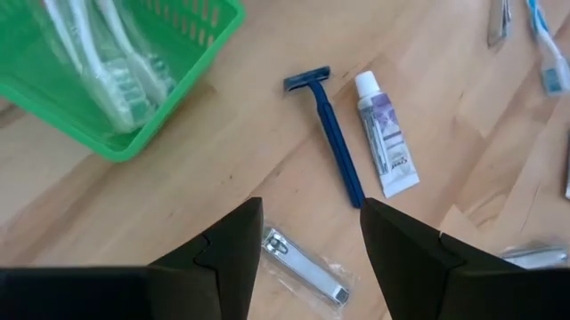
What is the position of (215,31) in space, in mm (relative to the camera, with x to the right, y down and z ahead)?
(-47, -86, 187)

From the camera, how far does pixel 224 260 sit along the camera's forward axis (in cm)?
6.5

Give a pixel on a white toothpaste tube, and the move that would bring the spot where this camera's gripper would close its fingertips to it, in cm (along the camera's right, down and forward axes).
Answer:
[384,146], offset (6.8, -3.2, 12.2)

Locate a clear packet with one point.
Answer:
(304, 266)

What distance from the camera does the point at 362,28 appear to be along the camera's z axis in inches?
10.30

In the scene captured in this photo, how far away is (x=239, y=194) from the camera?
20.4 cm

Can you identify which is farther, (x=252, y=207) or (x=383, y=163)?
(x=383, y=163)

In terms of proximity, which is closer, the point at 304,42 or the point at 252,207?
the point at 252,207

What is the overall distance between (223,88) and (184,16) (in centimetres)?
5.3

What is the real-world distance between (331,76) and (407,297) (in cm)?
20.0

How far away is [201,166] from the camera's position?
200mm

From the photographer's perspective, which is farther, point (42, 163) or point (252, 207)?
point (42, 163)

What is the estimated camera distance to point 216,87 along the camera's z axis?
21.3 centimetres

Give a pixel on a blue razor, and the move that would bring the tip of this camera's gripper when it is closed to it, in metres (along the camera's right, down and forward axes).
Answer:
(333,133), offset (0.024, -0.041, 0.107)

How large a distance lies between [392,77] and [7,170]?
288 millimetres

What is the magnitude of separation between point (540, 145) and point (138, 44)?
1.261 ft

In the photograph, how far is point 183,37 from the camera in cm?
20.7

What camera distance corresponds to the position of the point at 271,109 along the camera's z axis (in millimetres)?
222

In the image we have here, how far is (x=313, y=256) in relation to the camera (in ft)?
0.695

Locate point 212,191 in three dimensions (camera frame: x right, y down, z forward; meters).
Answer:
(-0.052, 0.020, 0.199)
